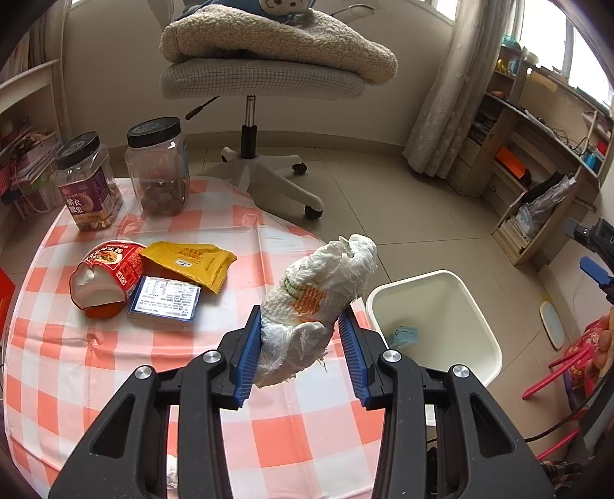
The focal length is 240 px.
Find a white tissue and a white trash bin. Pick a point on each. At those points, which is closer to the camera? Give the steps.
White tissue: at (303, 305), depth ≈ 10.9 cm
White trash bin: at (436, 304), depth ≈ 41.8 cm
Comparison: 10.9 < 41.8
Closer to the camera: white tissue
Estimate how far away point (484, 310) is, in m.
0.677
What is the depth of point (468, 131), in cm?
102.0
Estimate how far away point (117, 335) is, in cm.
22.2
